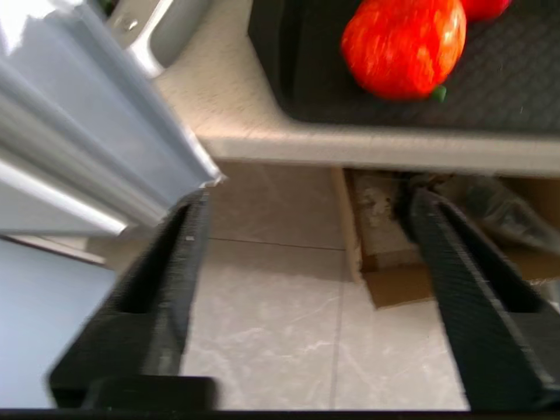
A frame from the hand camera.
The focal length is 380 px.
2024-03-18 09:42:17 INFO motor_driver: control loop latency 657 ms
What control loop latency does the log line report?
The log line reports a control loop latency of 657 ms.
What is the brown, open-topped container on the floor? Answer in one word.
Box
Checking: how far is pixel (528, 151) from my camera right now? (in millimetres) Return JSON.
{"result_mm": 269}
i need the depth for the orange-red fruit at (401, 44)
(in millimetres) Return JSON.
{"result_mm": 231}
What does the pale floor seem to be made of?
Glossy stone-look tiles
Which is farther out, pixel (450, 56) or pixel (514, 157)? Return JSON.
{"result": "pixel (514, 157)"}
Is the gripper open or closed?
It is open
